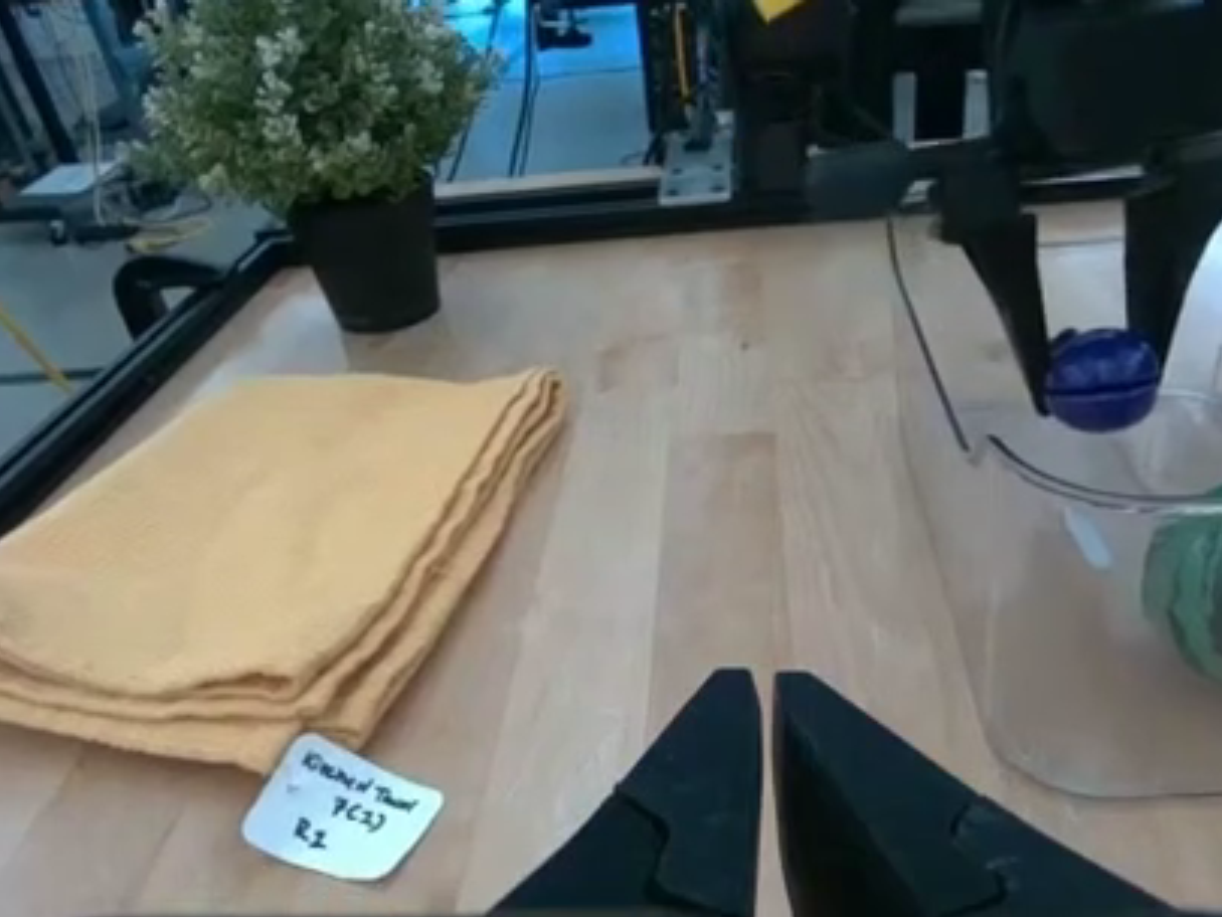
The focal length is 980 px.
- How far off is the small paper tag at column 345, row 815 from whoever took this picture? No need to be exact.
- 29 cm.
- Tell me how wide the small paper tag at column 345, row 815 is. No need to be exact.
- 3 cm.
